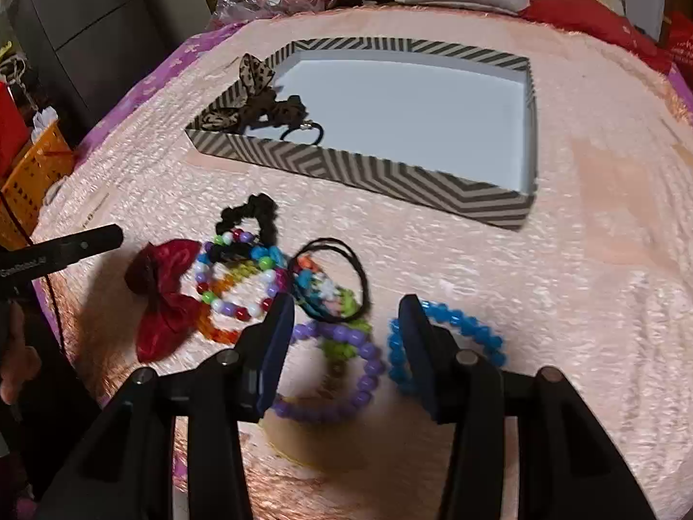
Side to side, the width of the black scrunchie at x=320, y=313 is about 46 mm.
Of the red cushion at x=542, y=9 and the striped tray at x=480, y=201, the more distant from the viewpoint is the red cushion.
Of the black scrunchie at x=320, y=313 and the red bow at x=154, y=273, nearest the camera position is the black scrunchie.
